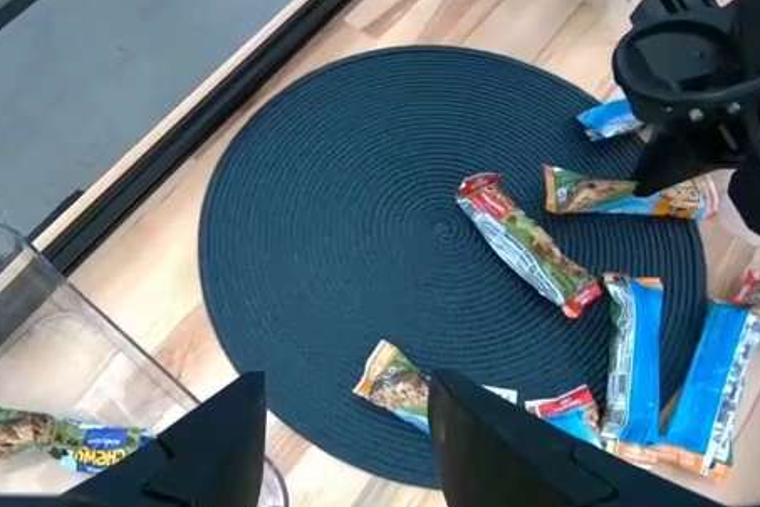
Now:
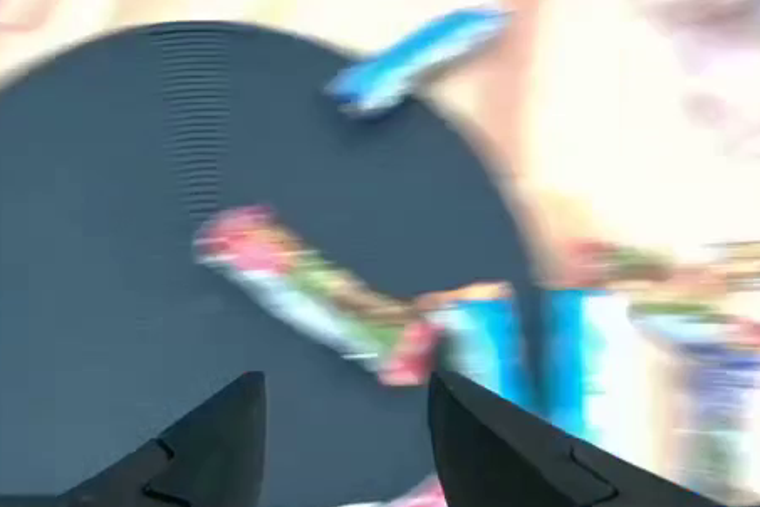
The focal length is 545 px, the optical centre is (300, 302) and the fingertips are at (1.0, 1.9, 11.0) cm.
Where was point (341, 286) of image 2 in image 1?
[538, 238]
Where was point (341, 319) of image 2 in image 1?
[537, 262]
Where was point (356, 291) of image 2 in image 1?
[547, 244]
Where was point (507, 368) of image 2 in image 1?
[644, 334]
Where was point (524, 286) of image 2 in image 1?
[700, 293]
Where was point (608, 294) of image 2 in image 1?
[752, 314]
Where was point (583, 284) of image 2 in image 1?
[739, 303]
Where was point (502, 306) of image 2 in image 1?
[651, 291]
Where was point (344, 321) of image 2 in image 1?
[539, 264]
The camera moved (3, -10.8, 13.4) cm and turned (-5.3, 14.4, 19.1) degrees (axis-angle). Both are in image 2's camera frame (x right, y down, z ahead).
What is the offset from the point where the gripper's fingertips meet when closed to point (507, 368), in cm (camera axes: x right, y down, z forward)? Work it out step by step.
Match in image 1: (644, 334)
Lens distortion: small
Without the rotation = (644, 334) rotated by (5.3, -14.4, -19.1) degrees = (464, 202)
Disparity in y = 202 - 368 = -166 px
Pixels from centre = 202 - 302 = -100 px
Depth = (focal length * move down - pixels from centre * move ahead) / disparity = (545 * (-10.8) - (-100) * 13.4) / (-166) = (-5886 - (-1340)) / (-166) = -4546 / (-166) = 27.4 cm
Right of the camera = (x - centre x) * depth / focal length = (507 - 300) * 27.4 / 545 = 10.4 cm
Down from the camera = (y - centre y) * depth / focal length = (368 - 302) * 27.4 / 545 = 3.3 cm
Offset = (right, down, depth) - fingertips = (10.4, 3.3, 27.4) - (1.0, 1.9, 11.0) = (9.4, 1.4, 16.4) cm
Would closing now pinch that exact spot? no
